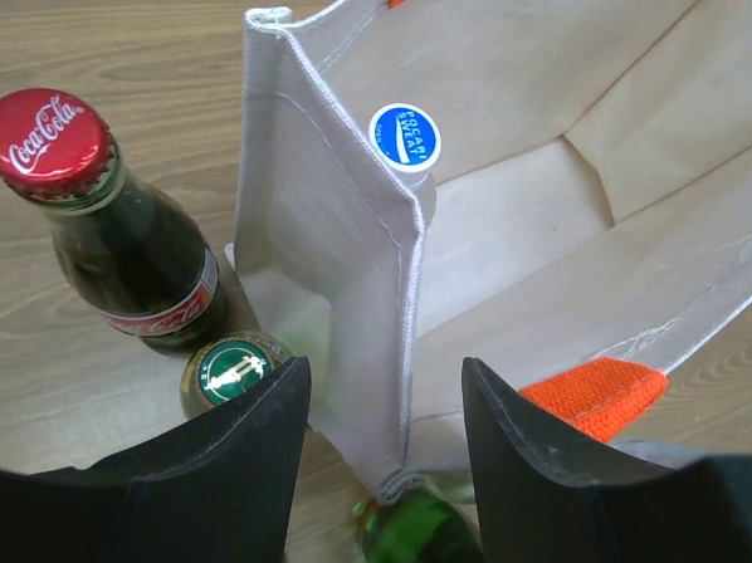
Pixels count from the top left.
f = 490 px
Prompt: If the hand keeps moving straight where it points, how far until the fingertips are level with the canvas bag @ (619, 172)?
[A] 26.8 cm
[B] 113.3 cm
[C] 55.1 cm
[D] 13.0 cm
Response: [A] 26.8 cm

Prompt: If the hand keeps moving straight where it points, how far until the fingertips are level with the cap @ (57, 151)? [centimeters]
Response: 2.3 cm

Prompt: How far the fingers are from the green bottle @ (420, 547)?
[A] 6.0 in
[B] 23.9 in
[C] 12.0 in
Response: [A] 6.0 in

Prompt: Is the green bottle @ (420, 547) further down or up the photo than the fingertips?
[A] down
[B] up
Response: [A] down

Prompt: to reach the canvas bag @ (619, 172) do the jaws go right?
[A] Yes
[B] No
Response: [A] Yes

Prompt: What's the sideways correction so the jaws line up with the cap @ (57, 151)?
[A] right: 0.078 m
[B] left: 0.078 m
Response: [B] left: 0.078 m

